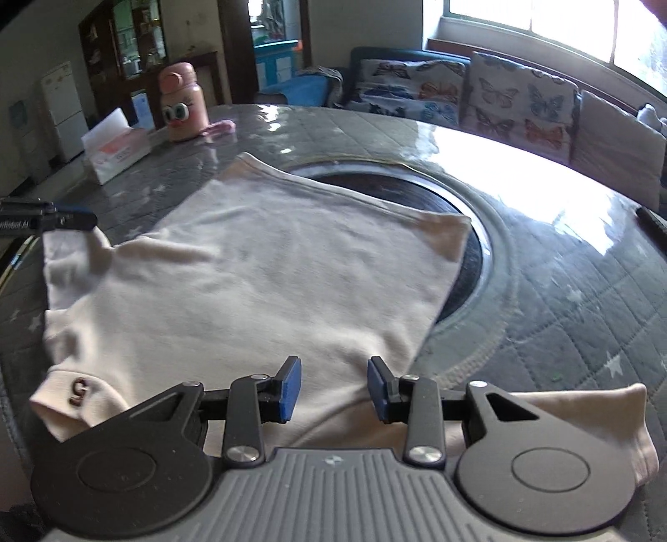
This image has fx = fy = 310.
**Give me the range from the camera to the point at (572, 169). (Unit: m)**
roughly 1.156 m

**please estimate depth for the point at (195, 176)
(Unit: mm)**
roughly 376 mm

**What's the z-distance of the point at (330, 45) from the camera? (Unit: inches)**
roughly 63.2 in

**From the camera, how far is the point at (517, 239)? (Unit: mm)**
roughly 264 mm

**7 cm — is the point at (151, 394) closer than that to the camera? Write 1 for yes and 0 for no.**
0

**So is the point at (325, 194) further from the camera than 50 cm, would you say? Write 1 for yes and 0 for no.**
0

